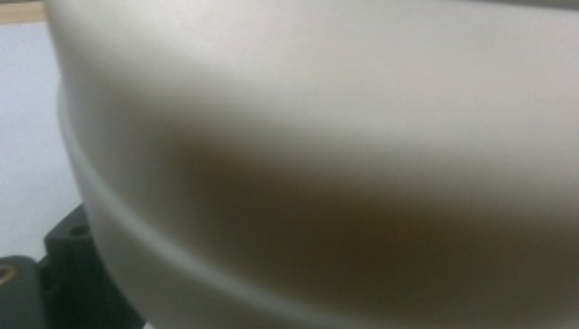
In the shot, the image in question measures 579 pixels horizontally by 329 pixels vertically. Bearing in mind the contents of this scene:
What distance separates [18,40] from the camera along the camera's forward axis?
0.822 feet

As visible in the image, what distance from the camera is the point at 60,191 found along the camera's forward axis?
0.164 m

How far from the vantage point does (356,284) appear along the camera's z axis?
0.167 ft

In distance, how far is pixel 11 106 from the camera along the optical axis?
0.661ft

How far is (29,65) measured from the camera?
0.758ft

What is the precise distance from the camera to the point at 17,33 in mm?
257

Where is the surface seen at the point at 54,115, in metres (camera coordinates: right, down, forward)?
(-0.120, -0.025, 0.199)

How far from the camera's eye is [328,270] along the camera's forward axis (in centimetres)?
5.1

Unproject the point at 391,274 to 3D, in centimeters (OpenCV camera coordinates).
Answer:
(1.3, 1.4, 5.1)

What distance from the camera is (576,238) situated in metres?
0.053

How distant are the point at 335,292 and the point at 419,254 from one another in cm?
1.2

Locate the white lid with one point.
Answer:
(364, 141)
